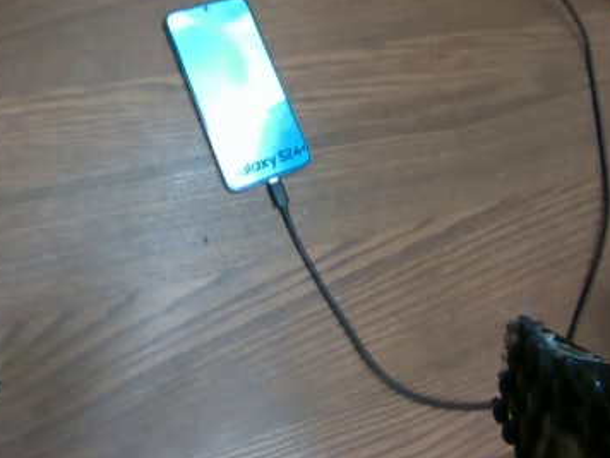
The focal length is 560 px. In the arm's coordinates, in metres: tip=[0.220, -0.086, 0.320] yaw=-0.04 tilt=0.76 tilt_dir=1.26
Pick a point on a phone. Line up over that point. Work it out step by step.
Phone: at (242, 107)
Spot straight below the gripper: (132, 317)
Offset right in the picture: about 0.076 m
Offset up in the picture: about 0.166 m
Picture right, in the arm's axes = (cos(yaw), sin(yaw)) = (cos(-0.04), sin(-0.04)) = (0.999, -0.040)
Picture up, in the arm's axes = (-sin(yaw), cos(yaw)) = (0.040, 0.999)
Move = offset right * picture right + offset up * picture up = 0.076 * (0.999, -0.040) + 0.166 * (0.040, 0.999) = (0.083, 0.163) m
New position = tip + move = (0.220, -0.086) + (0.083, 0.163) = (0.303, 0.077) m
Distance to move = sqrt(0.083^2 + 0.163^2) = 0.183 m
Lined up already (within 0.02 m)? 0.183 >= 0.02, so no
